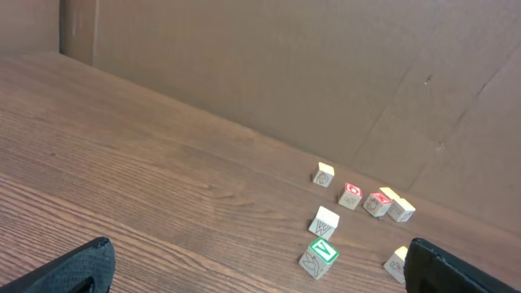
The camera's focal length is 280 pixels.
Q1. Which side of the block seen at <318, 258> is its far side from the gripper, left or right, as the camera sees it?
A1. right

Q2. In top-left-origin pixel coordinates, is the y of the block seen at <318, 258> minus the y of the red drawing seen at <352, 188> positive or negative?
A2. positive

